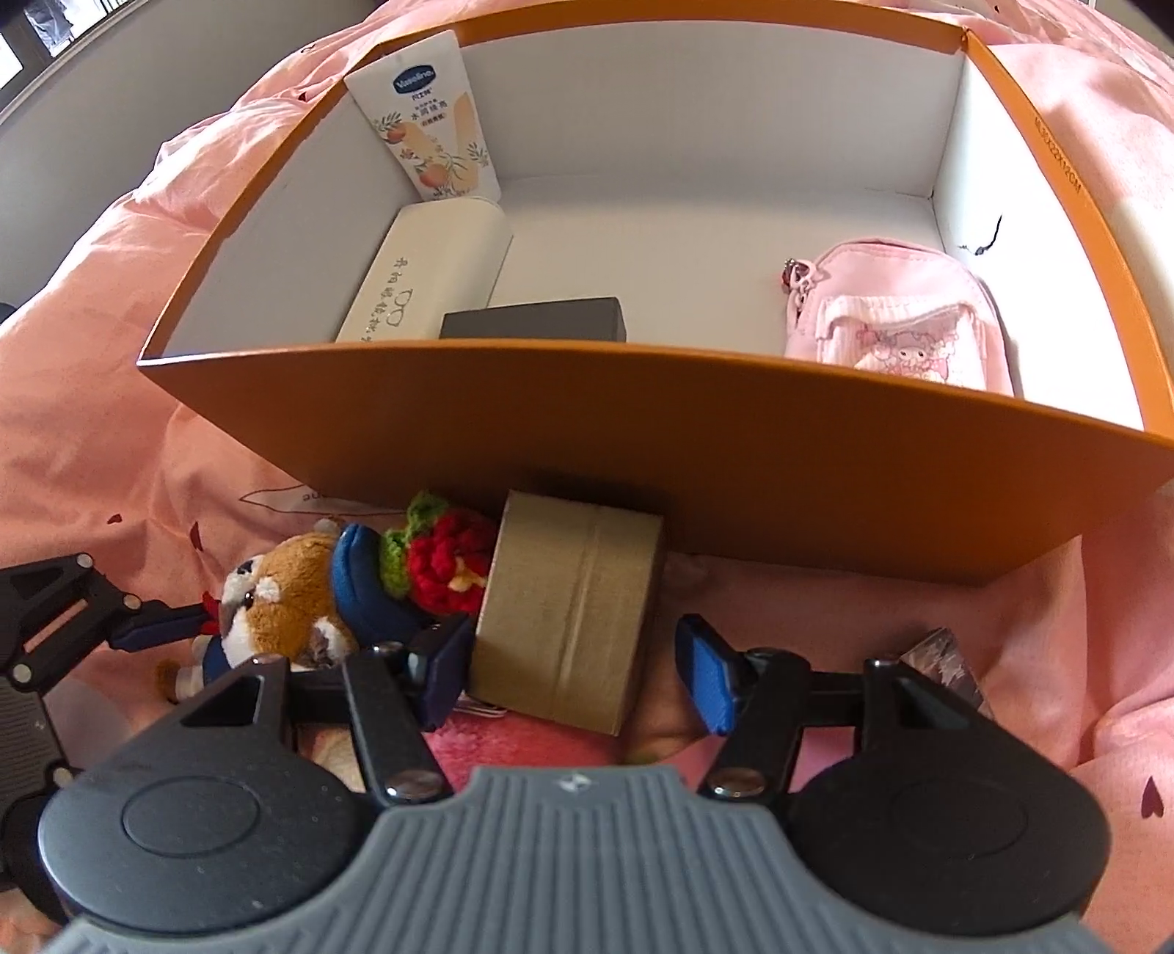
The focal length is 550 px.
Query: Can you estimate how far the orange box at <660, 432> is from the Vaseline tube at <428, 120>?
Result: 230 millimeters
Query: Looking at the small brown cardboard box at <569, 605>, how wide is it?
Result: 42 millimeters
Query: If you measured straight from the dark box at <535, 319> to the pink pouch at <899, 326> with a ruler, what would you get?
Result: 136 millimeters
